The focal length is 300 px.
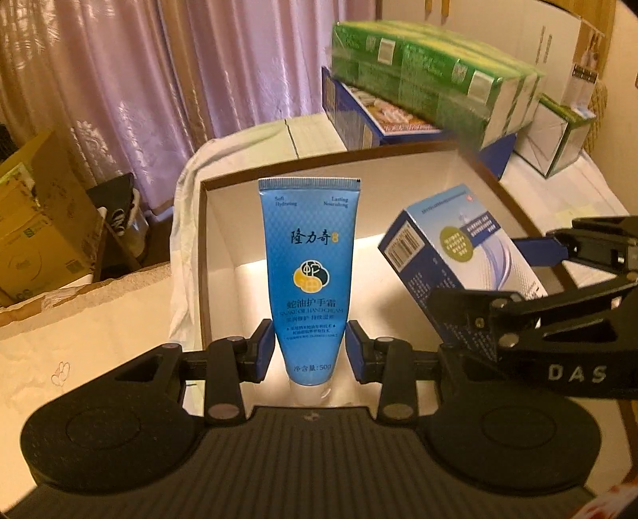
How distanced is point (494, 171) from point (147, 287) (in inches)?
28.80

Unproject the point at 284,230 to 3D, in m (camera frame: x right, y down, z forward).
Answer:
(-0.013, -0.011, 0.130)

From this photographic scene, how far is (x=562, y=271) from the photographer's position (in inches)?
6.33

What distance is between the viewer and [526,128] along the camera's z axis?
0.395 m

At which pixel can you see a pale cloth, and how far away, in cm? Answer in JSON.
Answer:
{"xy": [80, 347], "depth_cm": 52.1}

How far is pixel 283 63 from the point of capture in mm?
1092

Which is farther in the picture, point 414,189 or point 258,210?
point 414,189

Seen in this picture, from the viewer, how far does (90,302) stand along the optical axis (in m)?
0.595

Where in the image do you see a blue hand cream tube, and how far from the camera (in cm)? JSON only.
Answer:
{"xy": [310, 272], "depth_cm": 13.7}

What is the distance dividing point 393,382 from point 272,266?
0.080 meters

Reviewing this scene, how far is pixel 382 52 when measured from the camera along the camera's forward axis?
0.995ft

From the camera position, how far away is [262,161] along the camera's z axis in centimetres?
42.6

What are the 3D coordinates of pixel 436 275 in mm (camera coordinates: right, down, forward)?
(64, 11, 143)

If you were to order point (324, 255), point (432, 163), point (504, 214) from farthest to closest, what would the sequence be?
point (432, 163) → point (504, 214) → point (324, 255)

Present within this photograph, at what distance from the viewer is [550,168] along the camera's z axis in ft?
1.269

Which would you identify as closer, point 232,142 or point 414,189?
point 414,189

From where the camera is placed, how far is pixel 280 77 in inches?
45.02

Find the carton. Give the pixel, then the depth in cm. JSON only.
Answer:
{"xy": [458, 255], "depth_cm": 13.8}

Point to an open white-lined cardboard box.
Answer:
(223,255)

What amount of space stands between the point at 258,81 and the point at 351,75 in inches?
37.93

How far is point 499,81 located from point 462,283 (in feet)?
0.770
